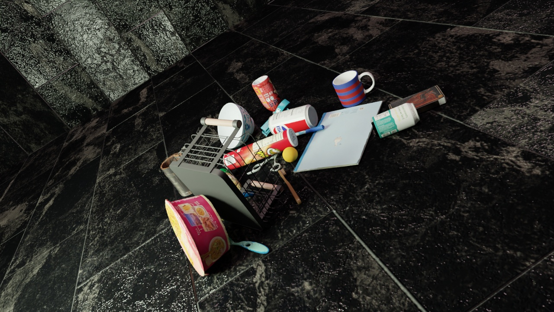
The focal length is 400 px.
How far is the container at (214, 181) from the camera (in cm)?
88.9
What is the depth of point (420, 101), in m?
0.955
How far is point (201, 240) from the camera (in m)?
0.824
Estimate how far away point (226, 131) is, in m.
1.239
